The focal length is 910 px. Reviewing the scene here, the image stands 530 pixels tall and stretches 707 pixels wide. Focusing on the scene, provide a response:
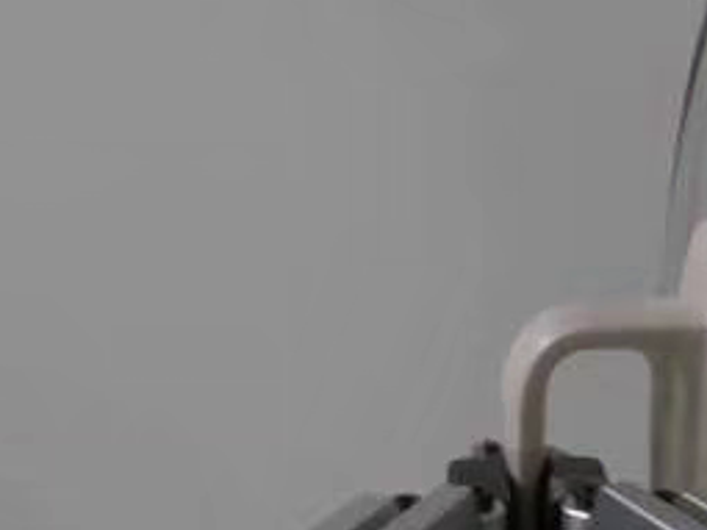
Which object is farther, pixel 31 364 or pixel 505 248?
pixel 31 364

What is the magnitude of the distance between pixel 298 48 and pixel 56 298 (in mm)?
246

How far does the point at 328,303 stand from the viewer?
607mm

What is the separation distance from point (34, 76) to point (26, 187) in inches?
2.98

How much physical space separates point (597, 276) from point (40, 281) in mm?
385

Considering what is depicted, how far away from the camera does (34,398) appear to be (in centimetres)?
68.2

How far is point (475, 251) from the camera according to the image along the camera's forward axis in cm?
57.3

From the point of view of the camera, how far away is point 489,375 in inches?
22.85

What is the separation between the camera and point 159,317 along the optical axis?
645 mm

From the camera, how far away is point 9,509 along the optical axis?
0.700 meters

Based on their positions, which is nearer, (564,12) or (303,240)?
(564,12)

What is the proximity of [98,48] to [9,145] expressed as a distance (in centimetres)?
9.5

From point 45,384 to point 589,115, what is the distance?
42.1 cm

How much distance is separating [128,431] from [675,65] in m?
0.441

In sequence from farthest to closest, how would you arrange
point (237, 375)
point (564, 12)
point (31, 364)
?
point (31, 364) > point (237, 375) > point (564, 12)

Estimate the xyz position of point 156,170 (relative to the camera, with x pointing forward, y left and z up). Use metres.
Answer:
(0.630, 0.129, 0.063)

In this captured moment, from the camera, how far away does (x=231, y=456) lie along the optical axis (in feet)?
2.112

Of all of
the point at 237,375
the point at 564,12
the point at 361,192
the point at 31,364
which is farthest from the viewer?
the point at 31,364

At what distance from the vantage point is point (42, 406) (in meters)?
0.680

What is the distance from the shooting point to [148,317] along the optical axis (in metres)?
0.647

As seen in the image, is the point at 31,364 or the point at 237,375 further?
the point at 31,364

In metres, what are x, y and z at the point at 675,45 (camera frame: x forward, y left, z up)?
(0.520, -0.191, 0.130)

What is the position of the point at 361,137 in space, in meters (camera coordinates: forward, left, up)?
(0.585, -0.007, 0.081)
